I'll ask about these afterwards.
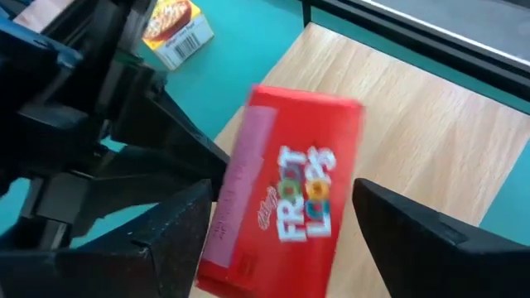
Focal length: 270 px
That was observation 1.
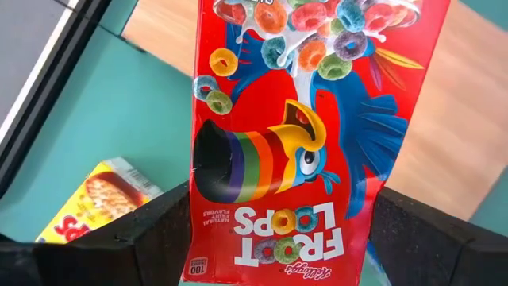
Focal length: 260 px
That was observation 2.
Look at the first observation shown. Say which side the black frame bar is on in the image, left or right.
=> right
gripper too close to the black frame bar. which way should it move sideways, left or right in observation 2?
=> right
